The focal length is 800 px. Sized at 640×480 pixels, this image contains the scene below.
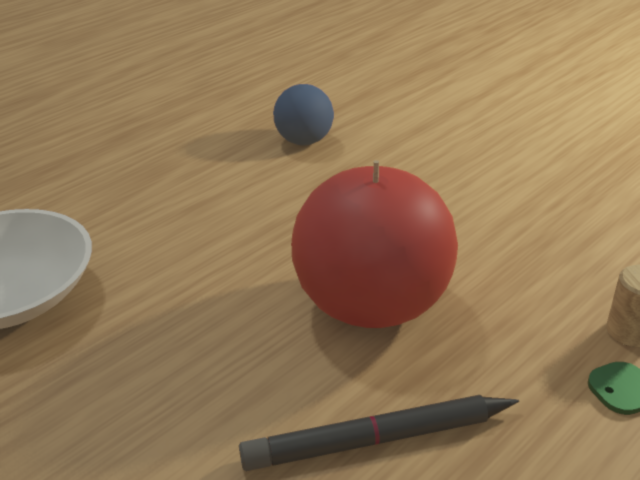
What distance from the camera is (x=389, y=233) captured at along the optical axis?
343mm

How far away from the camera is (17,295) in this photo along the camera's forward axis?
0.405m

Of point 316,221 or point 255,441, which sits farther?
point 316,221

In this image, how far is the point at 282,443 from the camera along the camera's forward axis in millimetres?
317

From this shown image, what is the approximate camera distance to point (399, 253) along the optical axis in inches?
13.49

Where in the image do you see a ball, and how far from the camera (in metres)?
(303, 114), 0.506 metres

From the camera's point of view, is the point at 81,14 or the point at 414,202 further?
the point at 81,14

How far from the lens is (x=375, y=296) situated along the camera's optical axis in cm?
34.8

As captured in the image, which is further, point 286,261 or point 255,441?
point 286,261

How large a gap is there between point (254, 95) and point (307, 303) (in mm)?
241

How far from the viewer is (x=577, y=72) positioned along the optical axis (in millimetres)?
619

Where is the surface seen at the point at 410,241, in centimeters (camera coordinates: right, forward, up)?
(3.9, 34.4, -0.1)

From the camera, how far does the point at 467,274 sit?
42.0 centimetres

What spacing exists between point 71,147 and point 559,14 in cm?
44.5

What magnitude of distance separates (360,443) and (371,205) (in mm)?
100

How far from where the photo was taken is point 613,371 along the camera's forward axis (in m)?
0.357

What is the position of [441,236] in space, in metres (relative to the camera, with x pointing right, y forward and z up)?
(0.054, 0.354, 0.002)

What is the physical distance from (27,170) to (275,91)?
7.44 inches
